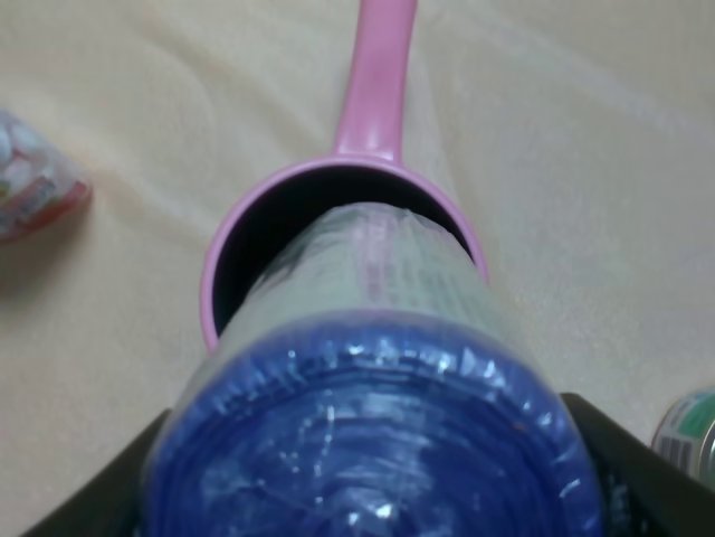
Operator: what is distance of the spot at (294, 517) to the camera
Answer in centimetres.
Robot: The z-distance from the camera to the spot at (294, 517) is 6.3 centimetres.
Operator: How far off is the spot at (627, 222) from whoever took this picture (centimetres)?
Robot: The estimated depth of the spot at (627, 222) from the camera is 26.0 centimetres.
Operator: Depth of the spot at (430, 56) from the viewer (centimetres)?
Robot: The distance from the camera to the spot at (430, 56) is 26.1 centimetres.
